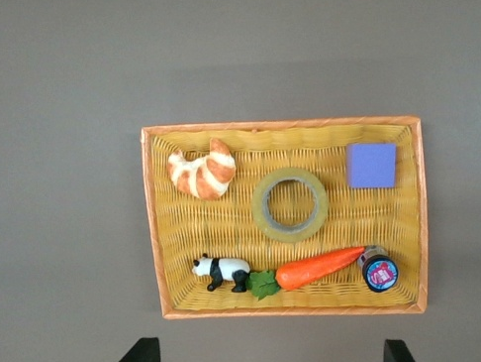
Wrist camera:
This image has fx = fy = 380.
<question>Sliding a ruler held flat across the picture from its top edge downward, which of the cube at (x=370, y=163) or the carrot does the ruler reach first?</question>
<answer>the cube</answer>
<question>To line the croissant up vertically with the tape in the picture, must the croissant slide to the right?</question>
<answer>yes</answer>
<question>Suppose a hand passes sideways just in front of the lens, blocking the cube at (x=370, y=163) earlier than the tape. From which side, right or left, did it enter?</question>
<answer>right</answer>
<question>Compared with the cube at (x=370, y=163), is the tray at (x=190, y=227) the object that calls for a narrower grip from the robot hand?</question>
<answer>no</answer>
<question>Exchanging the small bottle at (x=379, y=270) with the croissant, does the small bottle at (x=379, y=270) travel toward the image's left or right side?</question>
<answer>left</answer>
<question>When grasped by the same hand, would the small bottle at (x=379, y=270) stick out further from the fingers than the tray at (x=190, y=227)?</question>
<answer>no</answer>
